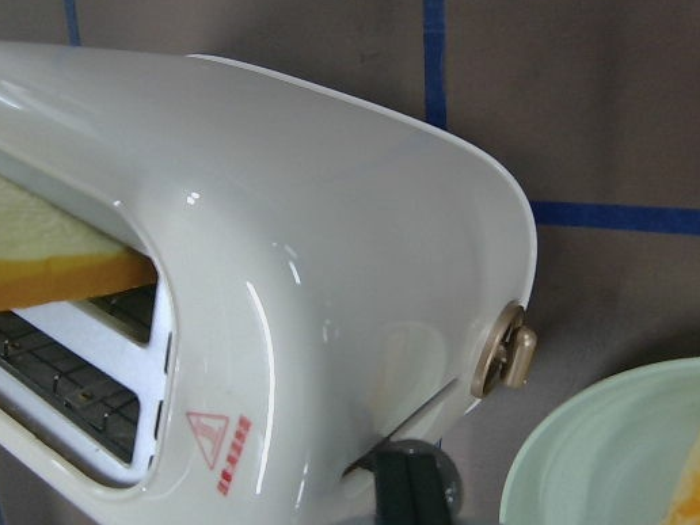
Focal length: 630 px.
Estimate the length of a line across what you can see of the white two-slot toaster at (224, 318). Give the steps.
Physical span ≈ 16.5 cm
Edges: (16, 308), (525, 333)
Span in pixels = √((525 - 16)² + (333 - 308)²) = 510 px
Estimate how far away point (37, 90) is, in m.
0.18
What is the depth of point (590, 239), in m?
0.26
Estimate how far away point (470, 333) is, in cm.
20.7
